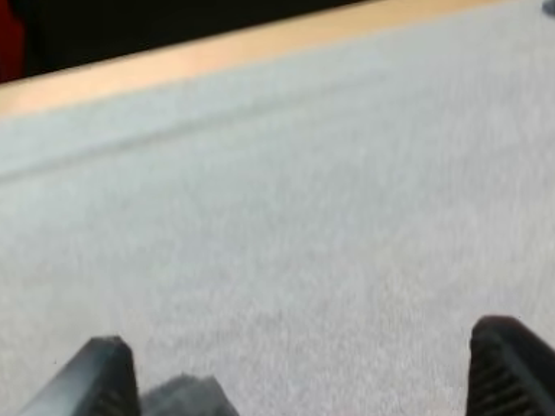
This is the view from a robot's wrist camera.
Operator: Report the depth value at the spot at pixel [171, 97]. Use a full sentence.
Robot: From where the picture was taken, the spot at pixel [171, 97] is about 18.8 inches away.
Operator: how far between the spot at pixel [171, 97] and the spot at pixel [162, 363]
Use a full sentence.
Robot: The distance separating the spot at pixel [171, 97] and the spot at pixel [162, 363] is roughly 6.7 inches.
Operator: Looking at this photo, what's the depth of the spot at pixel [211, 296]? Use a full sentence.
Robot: The distance between the lens and the spot at pixel [211, 296] is 15.1 inches.
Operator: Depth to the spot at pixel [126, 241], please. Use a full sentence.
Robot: The camera's distance to the spot at pixel [126, 241] comes out to 16.2 inches.
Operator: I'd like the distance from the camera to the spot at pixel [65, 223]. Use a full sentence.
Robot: From the viewpoint of this photo, the spot at pixel [65, 223] is 16.7 inches away.
